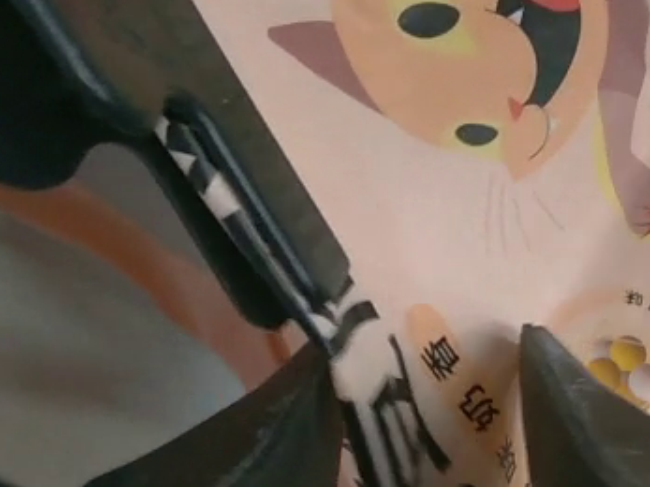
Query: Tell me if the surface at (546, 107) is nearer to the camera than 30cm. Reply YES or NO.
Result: YES
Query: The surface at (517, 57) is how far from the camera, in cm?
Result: 14.8
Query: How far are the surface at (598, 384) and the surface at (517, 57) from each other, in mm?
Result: 74
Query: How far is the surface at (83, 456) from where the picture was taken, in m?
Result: 0.274
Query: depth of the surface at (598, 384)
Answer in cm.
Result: 10.7
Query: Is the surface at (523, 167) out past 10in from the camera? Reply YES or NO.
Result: NO
